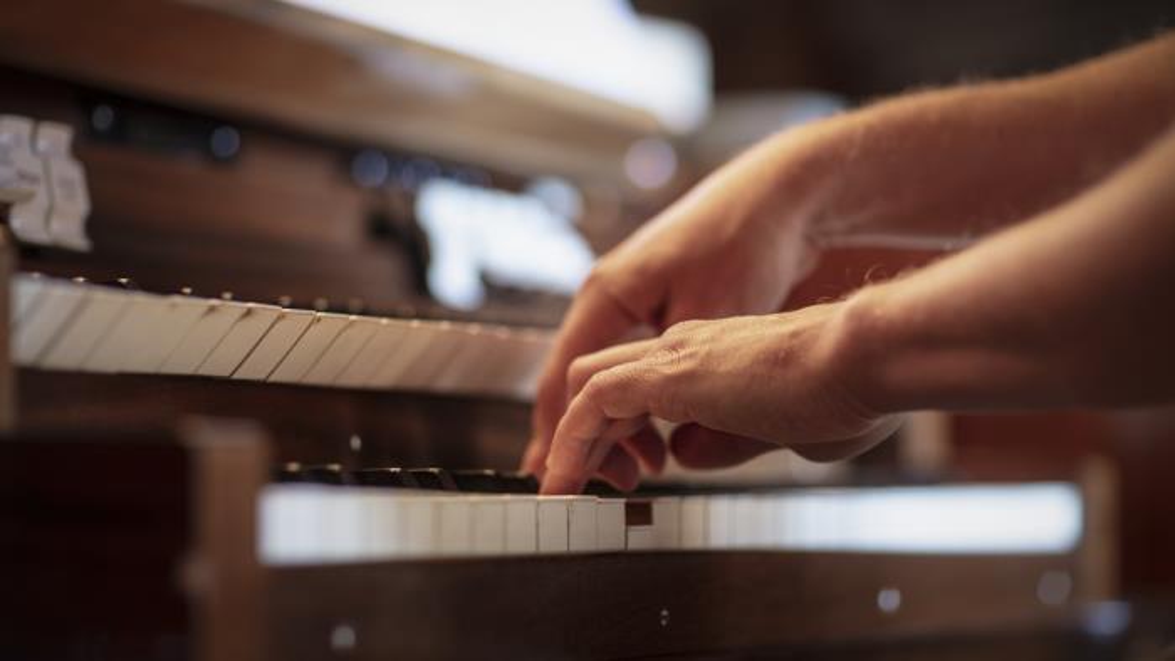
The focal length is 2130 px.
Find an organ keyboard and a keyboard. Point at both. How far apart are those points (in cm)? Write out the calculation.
Organ keyboard: at (262, 339), depth ≈ 120.7 cm
Keyboard: at (642, 519), depth ≈ 120.6 cm
Difference in the image plane ≈ 23.8 cm
Depth difference = 120.7 − 120.6 = 0.1 cm
Straight-line distance = √(difference in the image plane² + depth difference²) = √(23.8² + 0.1²) = 23.8 cm
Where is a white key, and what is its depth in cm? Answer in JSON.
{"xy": [86, 329], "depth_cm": 109.6}
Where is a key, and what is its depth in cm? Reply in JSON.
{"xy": [203, 338], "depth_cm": 117.1}
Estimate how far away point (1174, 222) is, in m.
1.00
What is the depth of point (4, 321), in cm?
104.3
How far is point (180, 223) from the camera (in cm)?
155.8
